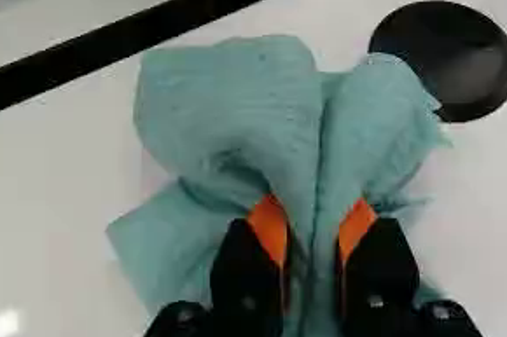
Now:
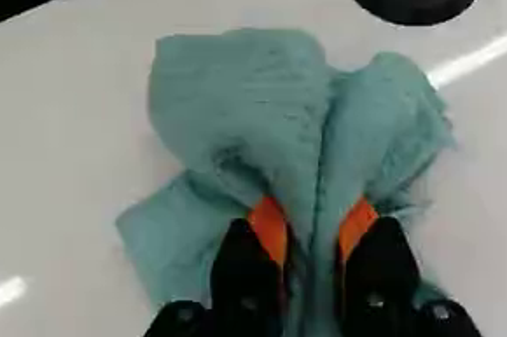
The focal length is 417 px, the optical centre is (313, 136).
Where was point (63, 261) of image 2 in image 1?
out of view
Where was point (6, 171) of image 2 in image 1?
out of view
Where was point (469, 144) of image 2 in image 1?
out of view
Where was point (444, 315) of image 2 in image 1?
on the gripper
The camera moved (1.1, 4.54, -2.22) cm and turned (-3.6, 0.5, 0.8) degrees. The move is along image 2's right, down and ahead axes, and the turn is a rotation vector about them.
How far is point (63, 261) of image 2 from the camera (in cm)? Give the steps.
Same point in image 1: out of view, so can't triangulate
Depth by eye ≈ 20.7 cm
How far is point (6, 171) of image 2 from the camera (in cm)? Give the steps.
Same point in image 1: out of view, so can't triangulate
Depth by eye ≈ 22.5 cm
